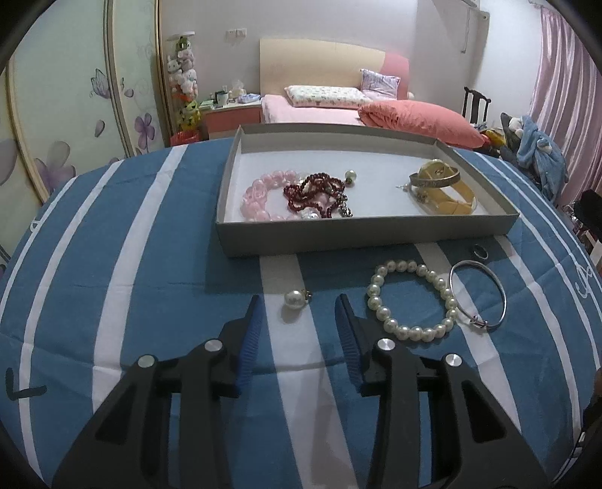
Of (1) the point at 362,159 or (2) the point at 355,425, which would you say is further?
(1) the point at 362,159

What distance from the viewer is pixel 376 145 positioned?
0.31m

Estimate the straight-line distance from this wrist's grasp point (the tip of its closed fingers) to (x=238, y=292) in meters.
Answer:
0.04

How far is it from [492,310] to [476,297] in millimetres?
20

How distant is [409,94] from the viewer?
1.86 metres

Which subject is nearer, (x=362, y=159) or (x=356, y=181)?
(x=356, y=181)

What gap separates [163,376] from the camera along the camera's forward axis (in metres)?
0.06

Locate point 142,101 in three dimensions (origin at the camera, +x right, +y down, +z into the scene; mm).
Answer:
(-1121, -1024, 1111)

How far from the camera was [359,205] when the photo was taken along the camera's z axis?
0.22 meters

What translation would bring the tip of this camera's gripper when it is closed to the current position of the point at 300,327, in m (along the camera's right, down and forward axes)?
(0.000, 0.015, 0.003)

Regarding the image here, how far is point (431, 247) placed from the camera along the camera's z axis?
183 millimetres

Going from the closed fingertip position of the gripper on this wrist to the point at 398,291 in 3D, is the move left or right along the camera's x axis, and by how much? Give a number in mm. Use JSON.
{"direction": "right", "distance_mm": 70}

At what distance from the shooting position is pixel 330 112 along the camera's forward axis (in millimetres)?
1429

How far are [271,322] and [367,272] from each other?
0.08 metres

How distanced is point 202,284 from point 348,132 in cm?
28.1

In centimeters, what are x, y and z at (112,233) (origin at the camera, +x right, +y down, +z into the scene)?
(-19.3, -1.2, 17.9)

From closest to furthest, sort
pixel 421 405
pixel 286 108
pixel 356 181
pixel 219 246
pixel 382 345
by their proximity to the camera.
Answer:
1. pixel 382 345
2. pixel 421 405
3. pixel 219 246
4. pixel 356 181
5. pixel 286 108

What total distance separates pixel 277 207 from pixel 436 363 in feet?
0.57

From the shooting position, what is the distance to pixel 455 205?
0.20m

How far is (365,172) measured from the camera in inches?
10.41

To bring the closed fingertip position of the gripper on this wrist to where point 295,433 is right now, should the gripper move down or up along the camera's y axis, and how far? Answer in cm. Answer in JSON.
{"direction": "down", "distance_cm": 6.2}

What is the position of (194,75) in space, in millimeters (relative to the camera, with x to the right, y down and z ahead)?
(-865, -1393, 1358)

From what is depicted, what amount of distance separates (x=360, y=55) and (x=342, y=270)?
2.29m

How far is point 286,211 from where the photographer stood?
0.20m

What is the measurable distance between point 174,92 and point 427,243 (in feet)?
6.82

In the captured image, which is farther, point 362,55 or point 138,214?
point 362,55

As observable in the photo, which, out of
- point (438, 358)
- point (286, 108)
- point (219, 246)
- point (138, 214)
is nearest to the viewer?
point (438, 358)
